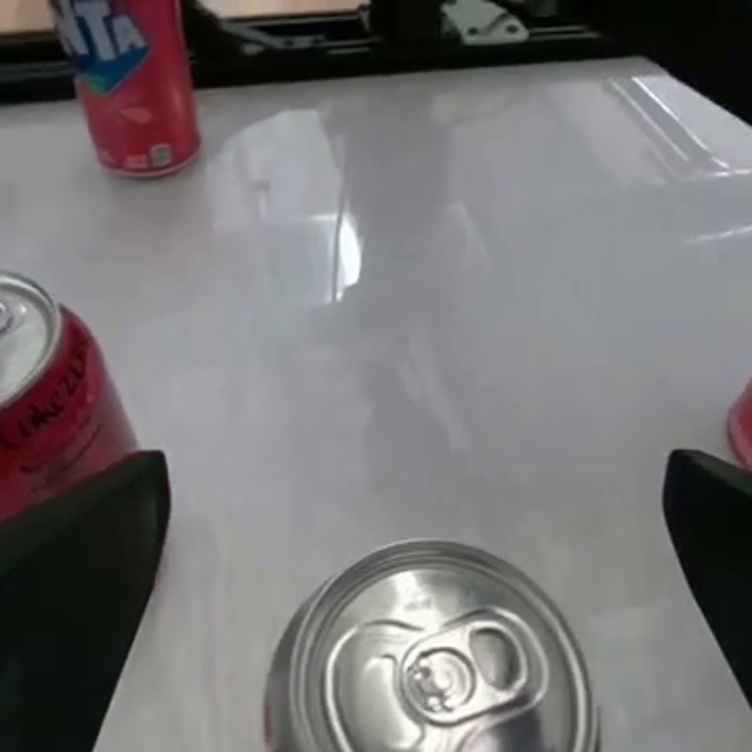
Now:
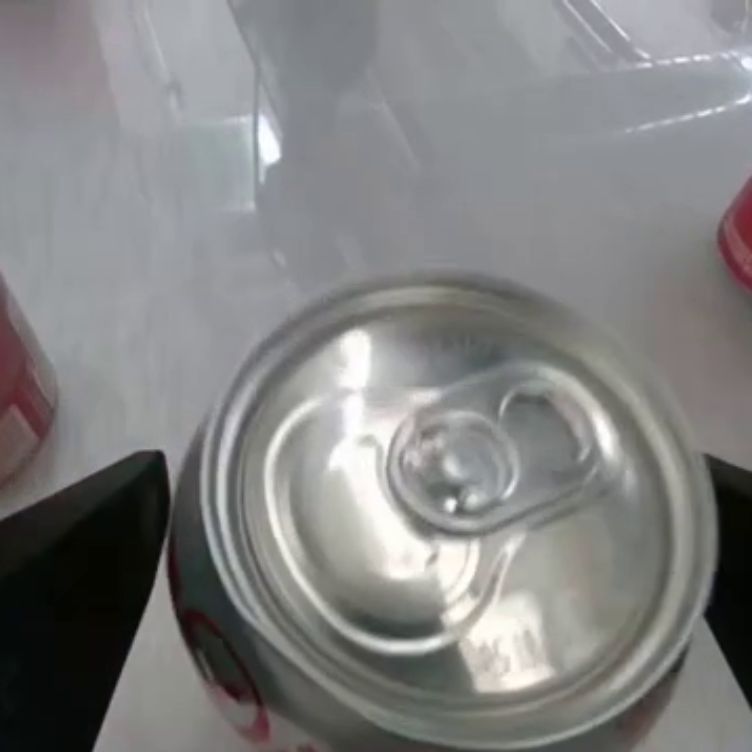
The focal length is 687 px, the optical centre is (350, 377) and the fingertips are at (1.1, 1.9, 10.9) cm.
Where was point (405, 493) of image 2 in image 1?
[408, 694]
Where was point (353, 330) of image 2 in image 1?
[388, 575]
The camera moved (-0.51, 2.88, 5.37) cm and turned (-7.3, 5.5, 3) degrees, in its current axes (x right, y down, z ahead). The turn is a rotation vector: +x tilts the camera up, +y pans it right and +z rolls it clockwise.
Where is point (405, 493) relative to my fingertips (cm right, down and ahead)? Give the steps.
In image 1: (408, 694)
Lens distortion: small
Corrected for the turn = (408, 694) rotated by (7.3, -5.5, -3) degrees = (354, 591)
Disparity in y = 591 - 493 = 98 px
Pixels from centre = 591 - 377 = 214 px
Depth = (focal length * move down - pixels from centre * move ahead) / disparity = (687 * 2.88 - 214 * 5.37) / 98 = (1978.56 - 1149.18) / 98 = 829.38 / 98 = 8.5 cm
Right of the camera = (x - centre x) * depth / focal length = (405 - 350) * 8.5 / 687 = 0.7 cm
Down from the camera = (y - centre y) * depth / focal length = (493 - 377) * 8.5 / 687 = 1.4 cm
Offset = (right, down, depth) - fingertips = (0.7, 1.4, 8.5) - (1.1, 1.9, 10.9) = (-0.4, -0.5, -2.4) cm
Between the fingers? maybe
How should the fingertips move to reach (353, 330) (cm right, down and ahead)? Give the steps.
In image 1: (388, 575)
Lens distortion: small
Corrected for the turn = (388, 575) rotated by (7.3, -5.5, -3) degrees = (330, 482)
Disparity in y = 482 - 330 = 152 px
Pixels from centre = 482 - 377 = 105 px
Depth = (focal length * move down - pixels from centre * move ahead) / disparity = (687 * 2.88 - 105 * 5.37) / 152 = (1978.56 - 563.85) / 152 = 1414.71 / 152 = 9.3 cm
Right of the camera = (x - centre x) * depth / focal length = (353 - 350) * 9.3 / 687 = 0.0 cm
Down from the camera = (y - centre y) * depth / focal length = (330 - 377) * 9.3 / 687 = -0.6 cm
Offset = (right, down, depth) - fingertips = (0.0, -0.6, 9.3) - (1.1, 1.9, 10.9) = (-1.1, -2.5, -1.6) cm
Between the fingers? no
